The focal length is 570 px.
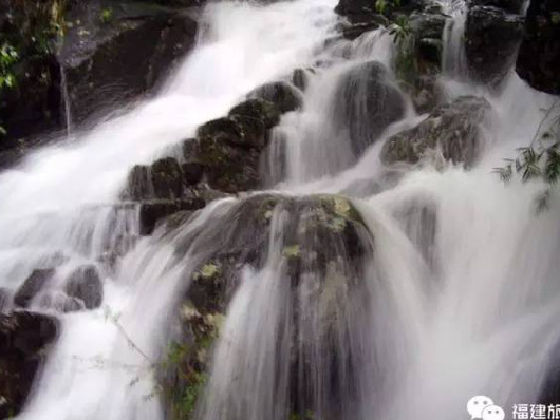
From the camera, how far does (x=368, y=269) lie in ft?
13.0

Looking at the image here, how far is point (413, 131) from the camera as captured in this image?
5927 mm

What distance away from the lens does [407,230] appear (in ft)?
15.1

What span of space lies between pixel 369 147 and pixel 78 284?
3.62m

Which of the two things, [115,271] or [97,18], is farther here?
[97,18]

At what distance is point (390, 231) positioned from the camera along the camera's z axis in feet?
14.5

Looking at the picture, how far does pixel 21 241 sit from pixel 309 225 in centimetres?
288

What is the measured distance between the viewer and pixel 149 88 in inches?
311

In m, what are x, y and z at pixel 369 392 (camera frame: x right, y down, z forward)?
(0.57, 1.16, 3.65)

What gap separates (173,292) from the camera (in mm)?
4105

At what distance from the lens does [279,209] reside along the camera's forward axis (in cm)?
421

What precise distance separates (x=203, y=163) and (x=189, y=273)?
6.99 feet

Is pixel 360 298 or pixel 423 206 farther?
pixel 423 206

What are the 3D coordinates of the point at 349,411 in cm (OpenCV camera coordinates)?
(43, 126, 358)

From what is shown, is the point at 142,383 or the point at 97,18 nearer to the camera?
the point at 142,383

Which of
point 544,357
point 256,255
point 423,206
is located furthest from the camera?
point 423,206

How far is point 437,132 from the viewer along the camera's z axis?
18.8 feet

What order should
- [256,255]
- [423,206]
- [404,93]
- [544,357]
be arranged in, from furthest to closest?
[404,93]
[423,206]
[256,255]
[544,357]

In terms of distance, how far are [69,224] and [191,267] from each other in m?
1.75

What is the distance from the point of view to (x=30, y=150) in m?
7.00

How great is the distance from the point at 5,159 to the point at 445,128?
509 centimetres

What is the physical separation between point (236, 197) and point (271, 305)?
1.63 metres

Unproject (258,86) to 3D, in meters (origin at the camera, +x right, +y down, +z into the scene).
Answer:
(-0.29, -1.68, 7.68)
